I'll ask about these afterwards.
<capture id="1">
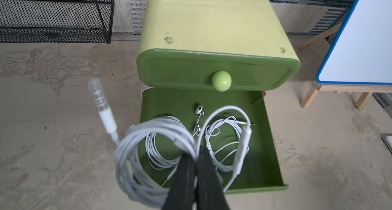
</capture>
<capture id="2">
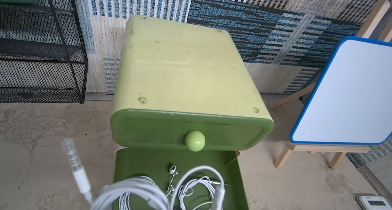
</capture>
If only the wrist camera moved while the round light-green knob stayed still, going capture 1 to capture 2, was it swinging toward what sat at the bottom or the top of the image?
The top.

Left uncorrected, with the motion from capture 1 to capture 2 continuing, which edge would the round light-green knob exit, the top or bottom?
Bottom.

